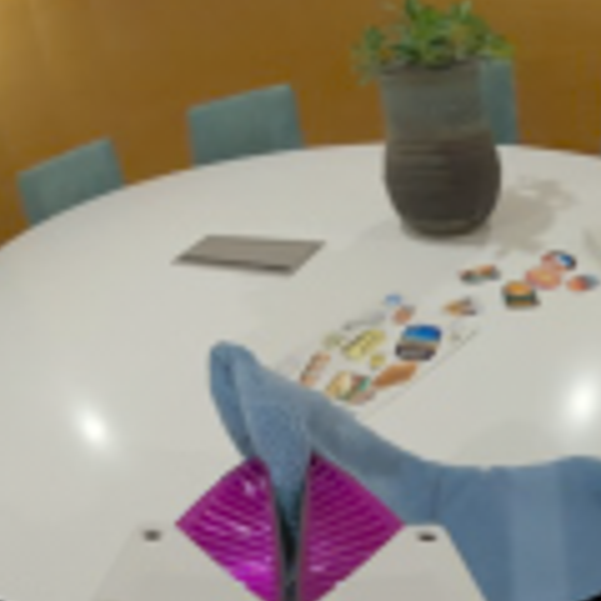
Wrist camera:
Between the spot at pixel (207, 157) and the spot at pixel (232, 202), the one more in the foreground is the spot at pixel (232, 202).
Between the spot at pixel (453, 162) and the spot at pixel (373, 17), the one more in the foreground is the spot at pixel (453, 162).
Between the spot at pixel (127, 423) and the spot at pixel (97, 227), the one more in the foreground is the spot at pixel (127, 423).
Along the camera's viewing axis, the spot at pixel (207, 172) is 1.6m out.
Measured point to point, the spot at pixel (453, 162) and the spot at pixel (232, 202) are 0.7m apart.
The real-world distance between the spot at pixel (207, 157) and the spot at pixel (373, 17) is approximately 1.5m.
